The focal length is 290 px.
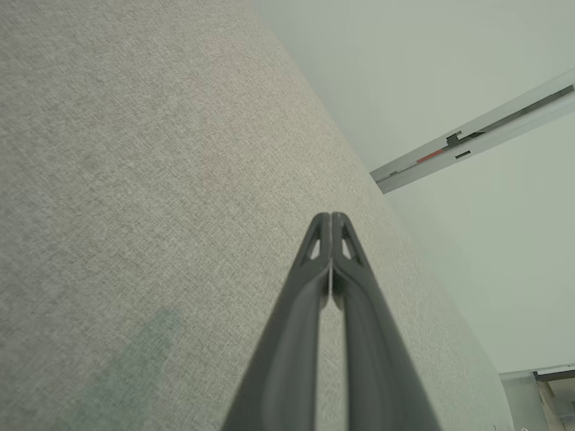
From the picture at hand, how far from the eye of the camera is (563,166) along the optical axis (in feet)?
1.905

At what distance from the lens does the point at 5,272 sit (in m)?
0.120

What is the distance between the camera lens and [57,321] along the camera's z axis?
127 millimetres

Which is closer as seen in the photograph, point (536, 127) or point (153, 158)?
point (153, 158)

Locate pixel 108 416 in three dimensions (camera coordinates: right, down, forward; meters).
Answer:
(-0.075, 0.084, 0.129)

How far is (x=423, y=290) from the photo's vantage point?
0.409 metres

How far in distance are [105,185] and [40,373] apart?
84 mm

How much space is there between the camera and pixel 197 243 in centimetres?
18.0

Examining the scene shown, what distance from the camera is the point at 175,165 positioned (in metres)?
0.188

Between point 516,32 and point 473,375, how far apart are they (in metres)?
0.616

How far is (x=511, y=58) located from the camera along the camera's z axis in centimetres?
50.5

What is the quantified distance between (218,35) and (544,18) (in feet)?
1.922

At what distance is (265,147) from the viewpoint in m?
0.257

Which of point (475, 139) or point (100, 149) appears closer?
point (100, 149)

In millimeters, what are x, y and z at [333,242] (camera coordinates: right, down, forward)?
(14, 8, 89)

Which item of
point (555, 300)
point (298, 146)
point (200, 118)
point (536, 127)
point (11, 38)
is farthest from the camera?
point (555, 300)

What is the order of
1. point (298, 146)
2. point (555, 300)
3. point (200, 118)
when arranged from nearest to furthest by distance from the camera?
point (200, 118)
point (298, 146)
point (555, 300)

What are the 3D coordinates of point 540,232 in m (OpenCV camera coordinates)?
(0.665, 0.047, 0.689)

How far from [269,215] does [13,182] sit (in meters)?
0.142

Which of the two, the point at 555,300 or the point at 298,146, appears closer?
the point at 298,146

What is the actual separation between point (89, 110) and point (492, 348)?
4.270ft

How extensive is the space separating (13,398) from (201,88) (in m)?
0.205

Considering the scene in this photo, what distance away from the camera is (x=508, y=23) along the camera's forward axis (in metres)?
0.475
